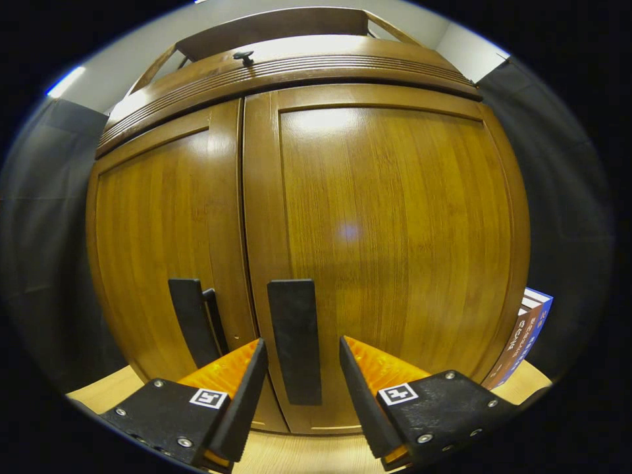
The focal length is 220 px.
What distance is there between the surface at [276, 141] and the surface at [410, 195], in cm? Return JSON.
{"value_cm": 12.3}

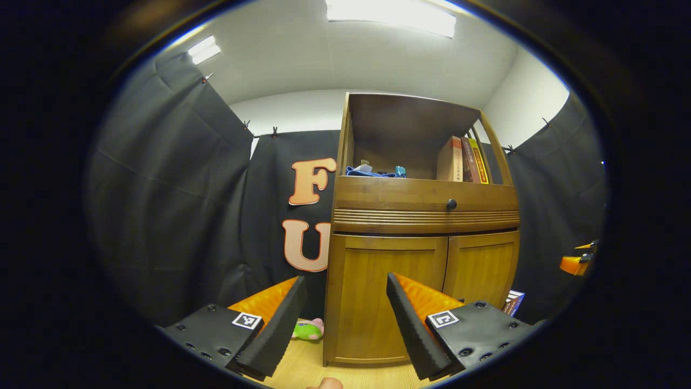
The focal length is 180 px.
What distance is there between the surface at [331, 139] and the surface at [411, 209], in cm? Return JSON.
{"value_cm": 87.5}

